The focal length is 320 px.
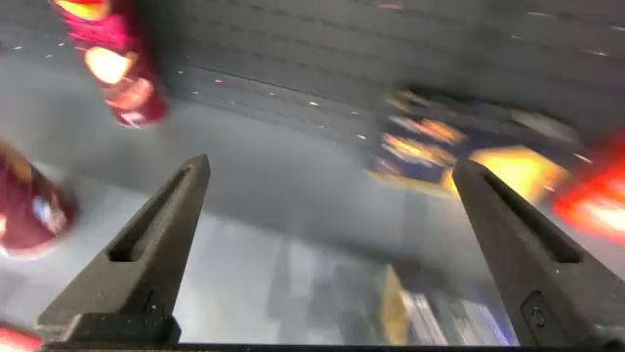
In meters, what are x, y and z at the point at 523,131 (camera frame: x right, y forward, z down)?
(0.198, 0.294, -0.040)

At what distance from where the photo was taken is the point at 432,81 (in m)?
0.327

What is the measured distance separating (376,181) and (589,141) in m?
0.220

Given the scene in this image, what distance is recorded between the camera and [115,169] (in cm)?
37.7

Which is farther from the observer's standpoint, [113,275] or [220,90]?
[220,90]

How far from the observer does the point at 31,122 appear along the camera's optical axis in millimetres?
412

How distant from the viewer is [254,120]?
44.5cm

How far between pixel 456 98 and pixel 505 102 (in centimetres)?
4.7

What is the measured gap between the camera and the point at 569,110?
0.308m

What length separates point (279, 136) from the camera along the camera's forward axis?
431 millimetres

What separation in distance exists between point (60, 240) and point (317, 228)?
0.256 metres

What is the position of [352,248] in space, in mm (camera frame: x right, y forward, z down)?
(43, 336, 78)

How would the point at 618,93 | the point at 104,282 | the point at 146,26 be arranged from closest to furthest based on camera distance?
1. the point at 104,282
2. the point at 618,93
3. the point at 146,26

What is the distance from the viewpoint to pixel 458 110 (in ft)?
1.016

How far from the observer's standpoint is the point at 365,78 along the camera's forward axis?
13.66 inches

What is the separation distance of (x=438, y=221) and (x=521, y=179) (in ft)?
0.307

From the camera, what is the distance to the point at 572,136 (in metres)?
0.306

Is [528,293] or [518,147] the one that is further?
[518,147]

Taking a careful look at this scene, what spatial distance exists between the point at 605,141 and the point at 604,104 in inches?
1.71

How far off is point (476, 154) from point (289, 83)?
22.0cm

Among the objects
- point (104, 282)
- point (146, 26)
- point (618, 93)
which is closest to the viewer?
point (104, 282)

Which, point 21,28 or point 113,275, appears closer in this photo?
point 113,275

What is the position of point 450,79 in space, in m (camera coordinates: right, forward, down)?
(0.140, 0.319, -0.096)
